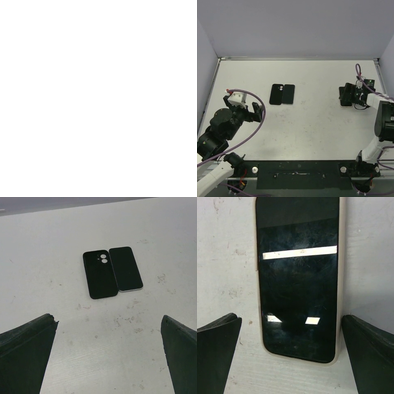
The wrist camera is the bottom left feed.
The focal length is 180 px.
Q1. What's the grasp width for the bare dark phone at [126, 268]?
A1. 70mm

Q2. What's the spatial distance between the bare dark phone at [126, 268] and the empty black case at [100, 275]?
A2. 78mm

